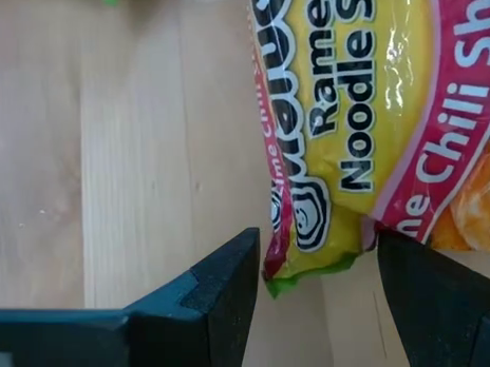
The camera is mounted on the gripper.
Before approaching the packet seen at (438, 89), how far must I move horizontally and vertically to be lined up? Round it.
Right: 2 cm, then up: 5 cm

